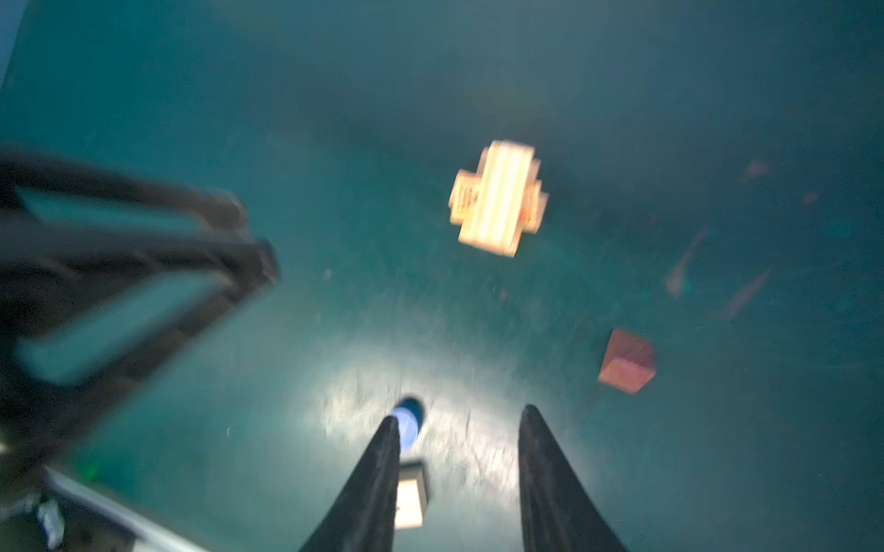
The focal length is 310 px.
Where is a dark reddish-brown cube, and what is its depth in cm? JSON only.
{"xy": [627, 365], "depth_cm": 23.0}
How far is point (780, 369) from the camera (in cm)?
22.9
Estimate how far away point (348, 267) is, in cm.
29.2
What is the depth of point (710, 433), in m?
0.23
